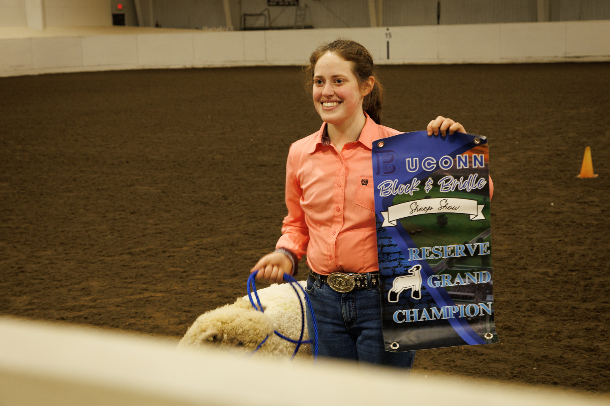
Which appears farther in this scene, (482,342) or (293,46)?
(293,46)

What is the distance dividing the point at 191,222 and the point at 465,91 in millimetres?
10323

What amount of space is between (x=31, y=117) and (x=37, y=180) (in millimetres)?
5518

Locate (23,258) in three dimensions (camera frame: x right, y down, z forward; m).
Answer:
(-2.64, 0.52, 5.21)

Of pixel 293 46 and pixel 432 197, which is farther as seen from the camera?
pixel 293 46

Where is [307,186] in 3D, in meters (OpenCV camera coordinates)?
(0.01, -0.06, 2.13)

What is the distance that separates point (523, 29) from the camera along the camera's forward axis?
21.3 m

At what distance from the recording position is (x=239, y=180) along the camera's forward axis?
772 centimetres

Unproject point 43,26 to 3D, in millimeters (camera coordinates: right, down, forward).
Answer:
(-11819, -7980, 25141)

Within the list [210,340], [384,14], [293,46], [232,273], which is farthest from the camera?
[384,14]

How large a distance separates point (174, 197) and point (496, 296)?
166 inches

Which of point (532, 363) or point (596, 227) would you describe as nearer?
point (532, 363)

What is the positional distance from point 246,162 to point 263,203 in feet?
6.68

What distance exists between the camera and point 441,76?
18.1m

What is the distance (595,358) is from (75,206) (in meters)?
5.75

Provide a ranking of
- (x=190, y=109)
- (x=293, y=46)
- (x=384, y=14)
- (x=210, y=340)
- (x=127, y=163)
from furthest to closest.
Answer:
(x=384, y=14) > (x=293, y=46) > (x=190, y=109) > (x=127, y=163) > (x=210, y=340)

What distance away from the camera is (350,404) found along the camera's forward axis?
1.43 feet

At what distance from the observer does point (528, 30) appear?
21266 millimetres

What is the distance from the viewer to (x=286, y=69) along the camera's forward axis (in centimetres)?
2256

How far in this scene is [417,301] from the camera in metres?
1.85

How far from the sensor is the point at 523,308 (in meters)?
4.04

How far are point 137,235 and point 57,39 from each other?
20.7 meters

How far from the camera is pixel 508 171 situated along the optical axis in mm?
7598
